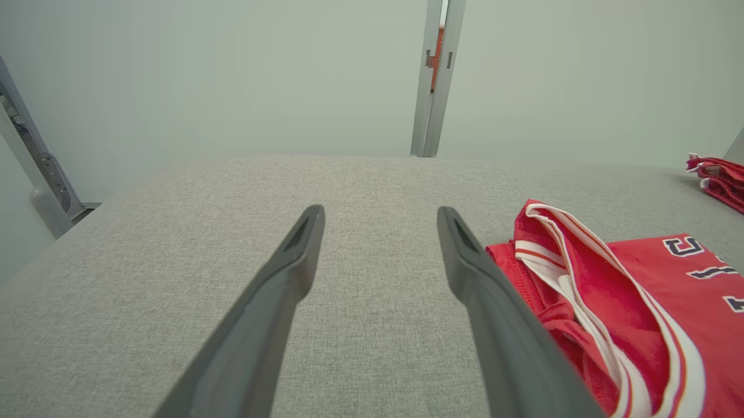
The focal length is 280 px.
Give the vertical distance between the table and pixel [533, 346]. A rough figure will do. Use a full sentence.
Pixel [533, 346] is 13 cm above the table.
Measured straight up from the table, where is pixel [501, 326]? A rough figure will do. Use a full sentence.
Relative to the table, the height of pixel [501, 326] is 13 cm.
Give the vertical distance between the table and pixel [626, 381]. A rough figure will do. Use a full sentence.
Pixel [626, 381] is 3 cm above the table.
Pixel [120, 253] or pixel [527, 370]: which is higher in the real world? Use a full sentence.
The one that's higher is pixel [527, 370].
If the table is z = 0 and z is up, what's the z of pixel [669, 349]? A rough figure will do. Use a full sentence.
Measured up from the table, pixel [669, 349] is at 3 cm.
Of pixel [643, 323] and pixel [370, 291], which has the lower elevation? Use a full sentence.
Of pixel [643, 323] and pixel [370, 291], pixel [370, 291] is lower.
